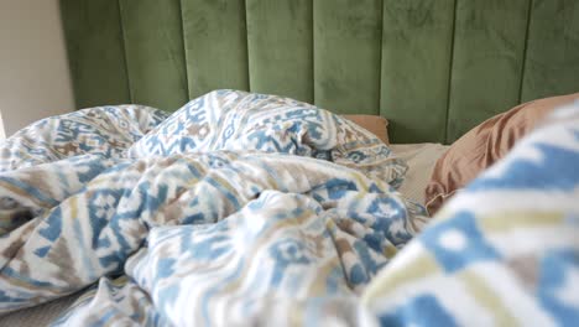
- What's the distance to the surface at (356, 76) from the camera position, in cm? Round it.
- Approximately 173 cm
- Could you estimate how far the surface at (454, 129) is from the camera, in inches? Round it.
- Approximately 67 in
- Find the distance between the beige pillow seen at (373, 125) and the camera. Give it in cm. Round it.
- Approximately 162 cm
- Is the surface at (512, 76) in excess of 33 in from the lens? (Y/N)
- Y
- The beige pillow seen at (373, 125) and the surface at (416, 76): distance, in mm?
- Approximately 202 mm
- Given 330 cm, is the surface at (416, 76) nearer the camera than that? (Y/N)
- Y
